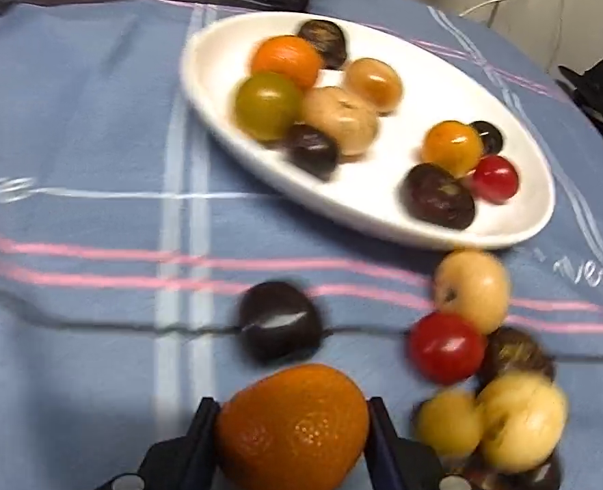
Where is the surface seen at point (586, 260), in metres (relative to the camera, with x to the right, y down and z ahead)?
(0.214, 0.005, 0.263)

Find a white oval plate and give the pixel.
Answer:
(523, 167)

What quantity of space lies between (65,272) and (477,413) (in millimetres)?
174

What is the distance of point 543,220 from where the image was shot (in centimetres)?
21.6

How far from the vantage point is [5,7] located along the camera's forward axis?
30.0 cm

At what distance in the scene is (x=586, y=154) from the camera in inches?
14.92

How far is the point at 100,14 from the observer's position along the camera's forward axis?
12.01 inches

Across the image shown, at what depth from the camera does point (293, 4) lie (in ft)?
1.177

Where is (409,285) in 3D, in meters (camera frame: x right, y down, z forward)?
(0.053, 0.019, 0.202)

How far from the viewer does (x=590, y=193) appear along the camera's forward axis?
325mm

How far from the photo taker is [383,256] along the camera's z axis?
0.208 metres

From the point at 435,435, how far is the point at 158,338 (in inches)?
4.42

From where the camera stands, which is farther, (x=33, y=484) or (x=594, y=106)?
(x=594, y=106)

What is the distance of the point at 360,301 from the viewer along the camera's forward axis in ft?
0.613

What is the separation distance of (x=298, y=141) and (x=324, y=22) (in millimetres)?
174

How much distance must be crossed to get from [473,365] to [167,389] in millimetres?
122

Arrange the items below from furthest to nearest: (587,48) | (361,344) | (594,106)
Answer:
1. (587,48)
2. (594,106)
3. (361,344)

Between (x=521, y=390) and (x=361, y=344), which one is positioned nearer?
(x=521, y=390)
